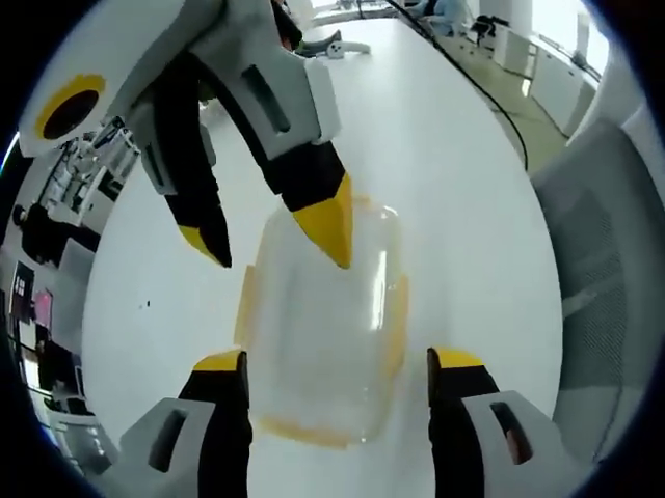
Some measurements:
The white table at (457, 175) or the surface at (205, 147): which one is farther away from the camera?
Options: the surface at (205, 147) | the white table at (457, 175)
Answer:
the white table at (457, 175)
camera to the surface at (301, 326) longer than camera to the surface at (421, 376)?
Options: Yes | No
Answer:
Yes
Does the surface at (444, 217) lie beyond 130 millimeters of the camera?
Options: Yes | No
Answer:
Yes
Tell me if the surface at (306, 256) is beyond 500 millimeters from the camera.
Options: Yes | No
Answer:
No
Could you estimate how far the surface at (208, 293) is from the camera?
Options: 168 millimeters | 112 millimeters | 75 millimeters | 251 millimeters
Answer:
251 millimeters
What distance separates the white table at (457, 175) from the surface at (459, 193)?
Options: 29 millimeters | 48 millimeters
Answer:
29 millimeters
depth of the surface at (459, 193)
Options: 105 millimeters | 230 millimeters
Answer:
230 millimeters
